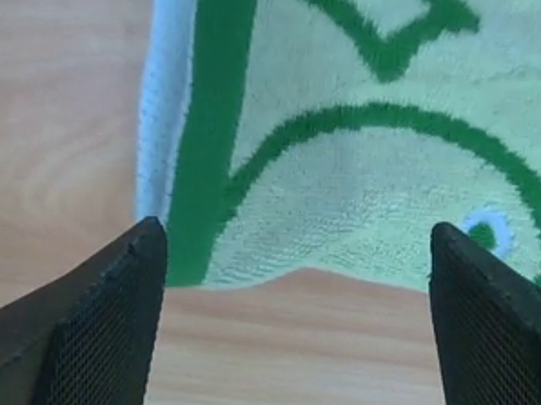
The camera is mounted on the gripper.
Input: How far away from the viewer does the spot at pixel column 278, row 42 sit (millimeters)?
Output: Approx. 177 mm.
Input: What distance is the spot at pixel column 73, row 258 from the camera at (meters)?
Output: Approx. 0.225 m.
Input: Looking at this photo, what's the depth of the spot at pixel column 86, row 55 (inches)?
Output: Approx. 7.8 in.
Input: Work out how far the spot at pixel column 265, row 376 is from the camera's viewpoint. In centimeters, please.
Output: Approx. 24.5 cm.
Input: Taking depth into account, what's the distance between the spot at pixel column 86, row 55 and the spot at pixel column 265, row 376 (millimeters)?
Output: Approx. 121 mm.
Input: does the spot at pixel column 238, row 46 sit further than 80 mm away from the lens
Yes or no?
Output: Yes.
